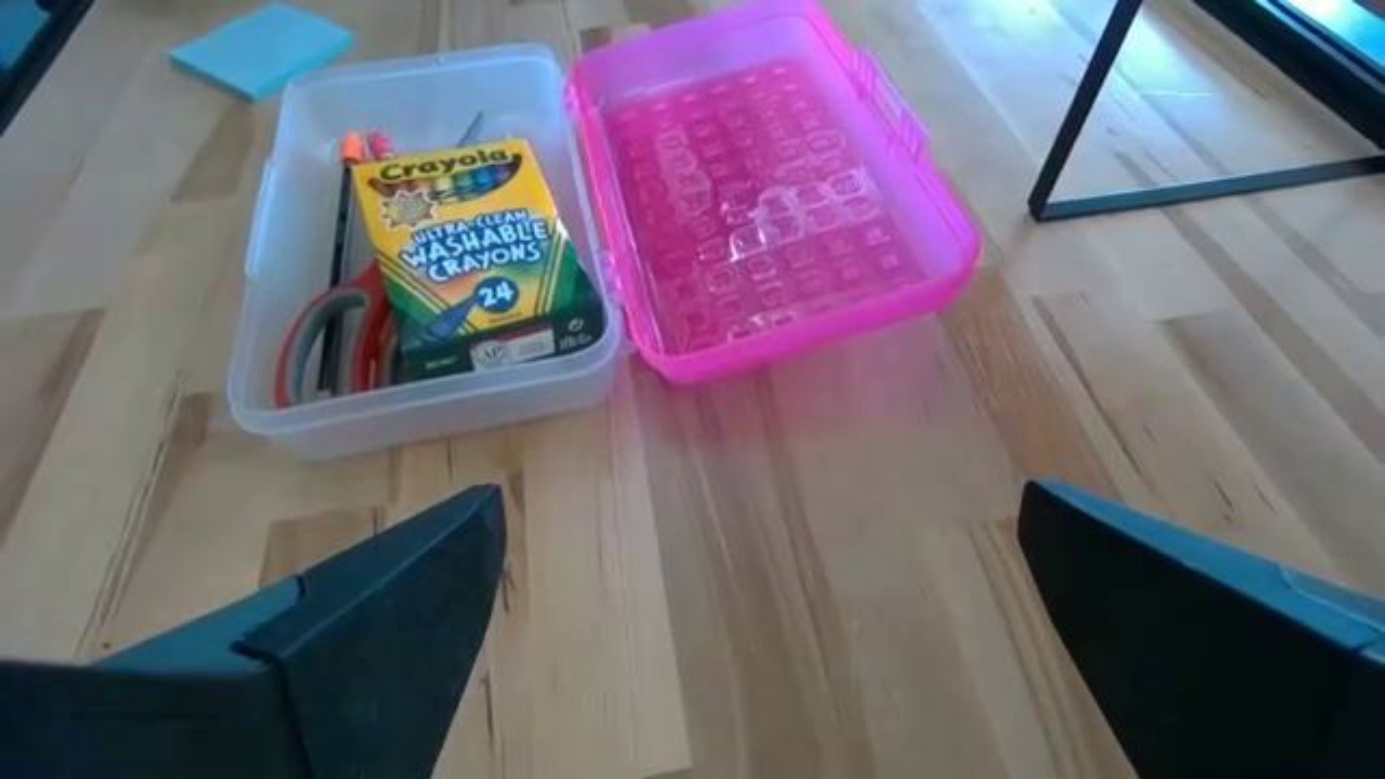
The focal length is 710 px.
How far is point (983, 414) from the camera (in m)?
0.27
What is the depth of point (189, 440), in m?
0.26
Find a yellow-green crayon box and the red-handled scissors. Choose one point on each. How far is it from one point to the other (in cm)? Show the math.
Yellow-green crayon box: pixel (487, 284), depth ~ 25.3 cm
Red-handled scissors: pixel (358, 293), depth ~ 27.9 cm
Offset across the image ~ 6.0 cm
Depth offset = 27.9 - 25.3 = 2.6 cm
Distance = sqrt(offset across the image**2 + depth offset**2) = sqrt(6.0**2 + 2.6**2) = 6.5 cm
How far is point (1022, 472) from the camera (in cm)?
25.6
